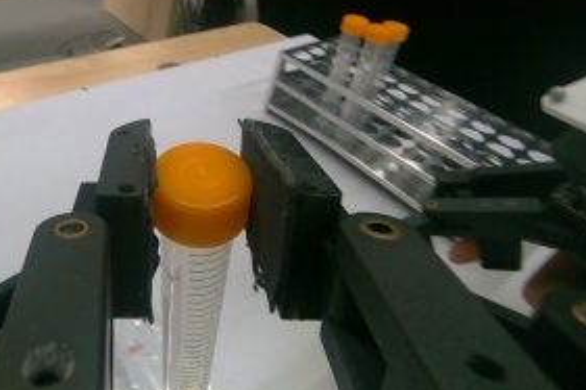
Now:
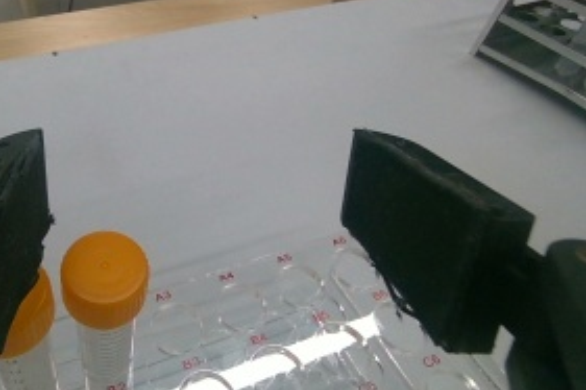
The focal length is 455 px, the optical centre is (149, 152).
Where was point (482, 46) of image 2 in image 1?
[269, 105]
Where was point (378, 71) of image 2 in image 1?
[188, 133]
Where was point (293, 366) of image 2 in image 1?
out of view
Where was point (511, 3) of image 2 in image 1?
[283, 70]
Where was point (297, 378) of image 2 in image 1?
out of view
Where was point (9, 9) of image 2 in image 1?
out of view
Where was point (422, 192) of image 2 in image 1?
on the gripper
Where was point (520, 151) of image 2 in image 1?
hidden
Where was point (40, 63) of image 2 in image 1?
out of view
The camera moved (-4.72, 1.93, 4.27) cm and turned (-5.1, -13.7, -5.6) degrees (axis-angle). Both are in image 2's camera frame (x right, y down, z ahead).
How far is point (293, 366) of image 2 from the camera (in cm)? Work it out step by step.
In image 1: out of view, so can't triangulate
Depth by eye ≈ 14.3 cm
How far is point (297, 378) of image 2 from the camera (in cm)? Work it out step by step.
In image 1: out of view, so can't triangulate
Depth by eye ≈ 14.1 cm
